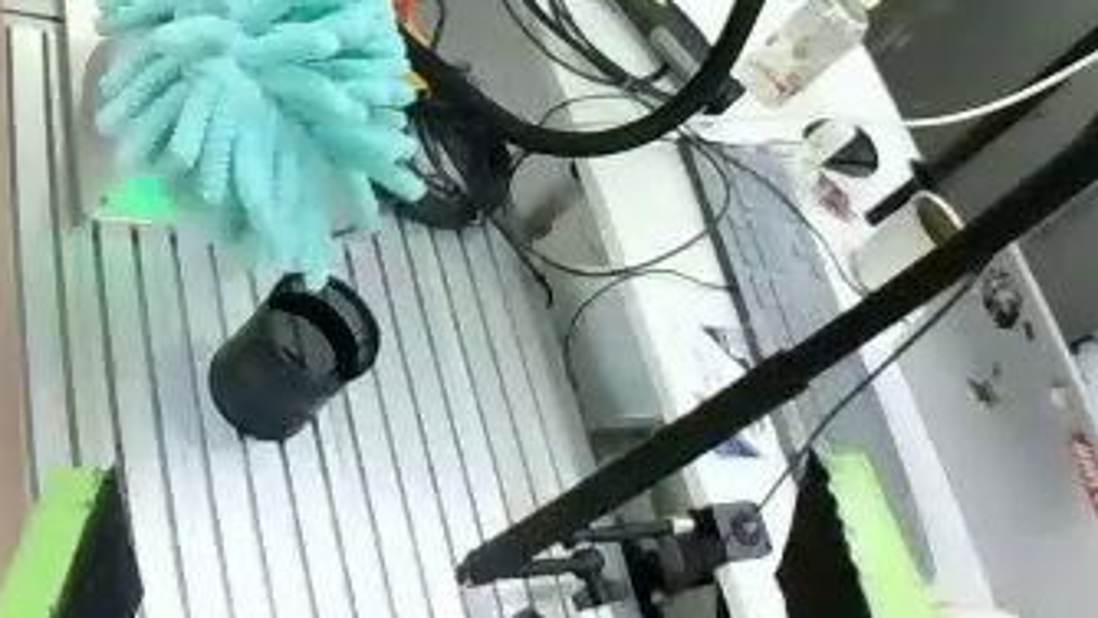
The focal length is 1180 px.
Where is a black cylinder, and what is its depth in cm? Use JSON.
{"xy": [310, 340], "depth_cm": 66.8}
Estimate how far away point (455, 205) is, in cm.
93.3
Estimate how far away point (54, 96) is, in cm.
77.7
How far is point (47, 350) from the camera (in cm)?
65.6
